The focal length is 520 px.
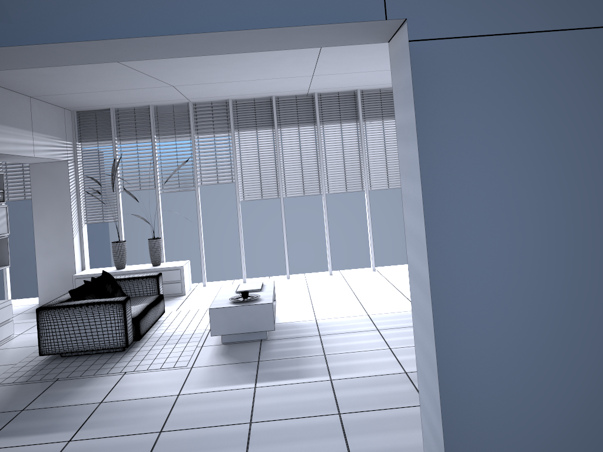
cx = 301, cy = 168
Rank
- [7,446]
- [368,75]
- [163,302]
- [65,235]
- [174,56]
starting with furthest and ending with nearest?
[65,235], [368,75], [163,302], [7,446], [174,56]

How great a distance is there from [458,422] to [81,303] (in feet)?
13.3

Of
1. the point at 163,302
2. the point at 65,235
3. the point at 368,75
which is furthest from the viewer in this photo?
the point at 65,235

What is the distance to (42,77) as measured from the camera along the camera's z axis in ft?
19.9

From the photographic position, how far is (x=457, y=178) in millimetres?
2458

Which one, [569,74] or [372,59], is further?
[372,59]

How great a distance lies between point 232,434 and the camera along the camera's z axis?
337 cm

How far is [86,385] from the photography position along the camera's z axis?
14.6ft

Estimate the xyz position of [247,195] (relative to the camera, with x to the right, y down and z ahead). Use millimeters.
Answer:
(-913, 449, 8699)

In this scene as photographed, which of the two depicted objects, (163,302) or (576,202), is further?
(163,302)

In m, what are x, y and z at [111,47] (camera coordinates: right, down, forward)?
(-0.79, -0.50, 2.17)

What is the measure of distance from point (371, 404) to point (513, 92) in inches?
93.8

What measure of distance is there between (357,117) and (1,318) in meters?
5.84

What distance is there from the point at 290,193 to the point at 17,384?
195 inches

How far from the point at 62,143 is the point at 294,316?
15.2ft

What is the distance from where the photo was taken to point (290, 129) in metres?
8.76

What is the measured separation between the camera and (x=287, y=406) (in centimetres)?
371

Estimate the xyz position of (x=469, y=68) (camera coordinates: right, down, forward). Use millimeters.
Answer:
(799, -476, 2476)

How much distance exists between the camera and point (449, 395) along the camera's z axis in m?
2.43

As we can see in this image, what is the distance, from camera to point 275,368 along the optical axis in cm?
448

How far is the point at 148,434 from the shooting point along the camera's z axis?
11.3 ft

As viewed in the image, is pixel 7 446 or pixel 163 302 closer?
pixel 7 446

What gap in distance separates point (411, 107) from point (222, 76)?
5.00m
